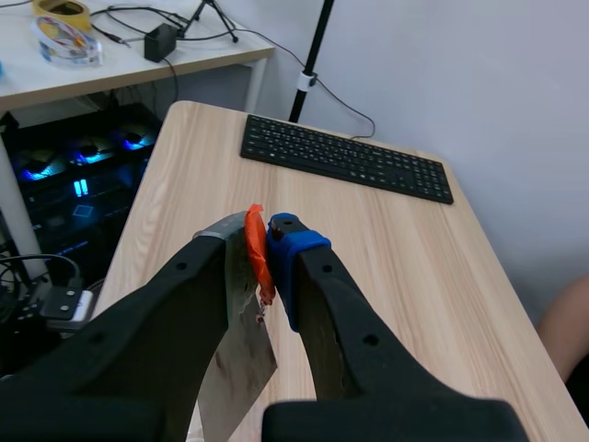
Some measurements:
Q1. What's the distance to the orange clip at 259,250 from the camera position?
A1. 0.113 m

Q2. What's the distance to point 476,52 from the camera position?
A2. 0.676 m

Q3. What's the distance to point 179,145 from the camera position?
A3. 0.595 m

